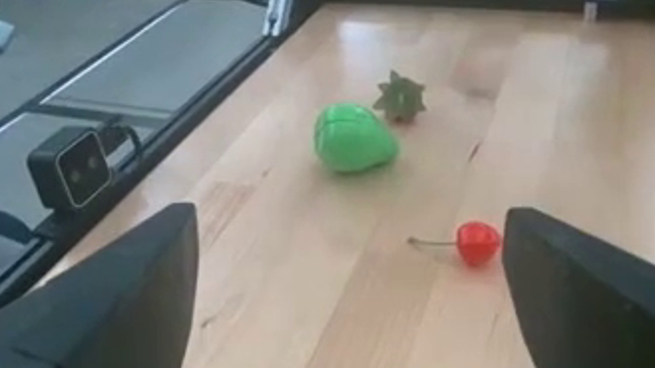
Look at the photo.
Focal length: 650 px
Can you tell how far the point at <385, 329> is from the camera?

It's 34.9 cm away.

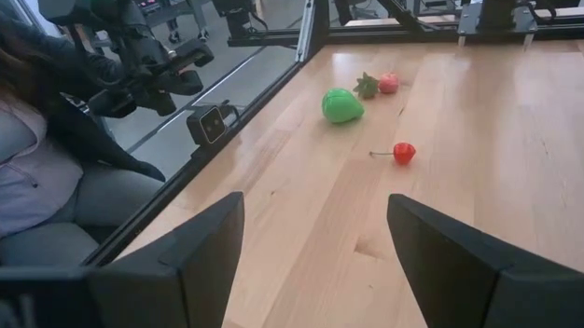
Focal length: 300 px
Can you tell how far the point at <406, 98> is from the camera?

It's 47.6 cm away.

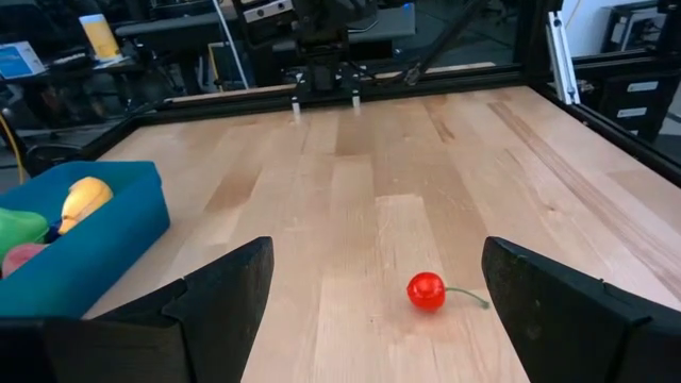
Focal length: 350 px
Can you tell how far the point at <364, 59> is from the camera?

It's 87.6 cm away.

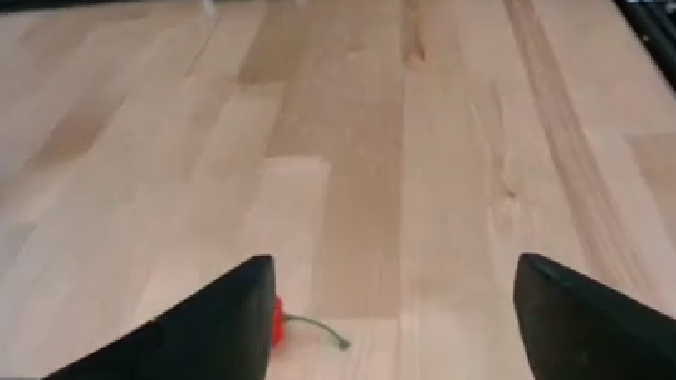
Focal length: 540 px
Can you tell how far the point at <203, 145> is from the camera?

It's 39.0 cm away.

